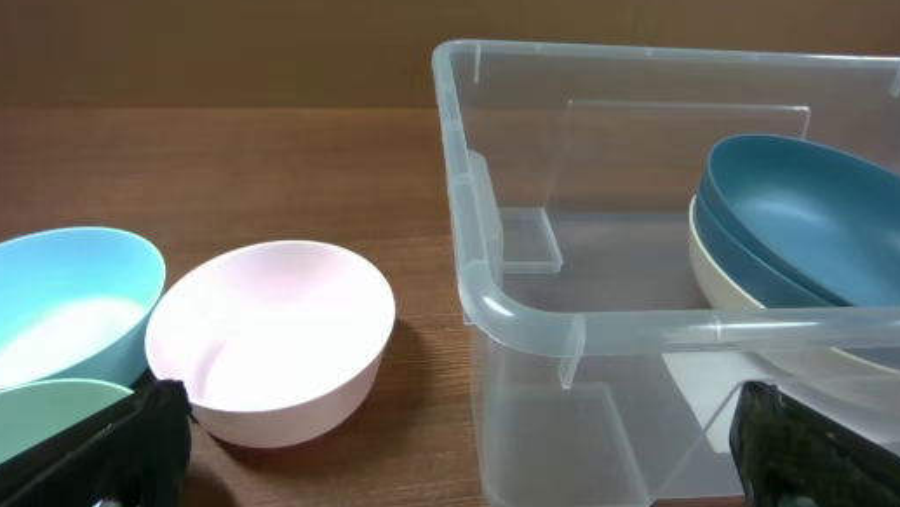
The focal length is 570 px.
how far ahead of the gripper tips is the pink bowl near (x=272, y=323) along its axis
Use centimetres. 19.5 centimeters
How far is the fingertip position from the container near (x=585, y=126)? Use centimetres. 34.0 centimeters
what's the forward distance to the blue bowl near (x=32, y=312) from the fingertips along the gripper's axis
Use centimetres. 19.3 centimeters
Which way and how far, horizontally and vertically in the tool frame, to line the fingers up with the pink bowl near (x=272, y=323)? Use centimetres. 11.1 centimeters left; 13.2 centimeters down
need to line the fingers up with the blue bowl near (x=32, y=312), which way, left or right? left
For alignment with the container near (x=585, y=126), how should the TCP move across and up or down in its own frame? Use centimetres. 8.8 centimeters right; 5.5 centimeters down
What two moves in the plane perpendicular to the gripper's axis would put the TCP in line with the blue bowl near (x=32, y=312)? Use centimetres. 25.0 centimeters left; 12.5 centimeters down
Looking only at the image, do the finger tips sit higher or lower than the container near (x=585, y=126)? lower
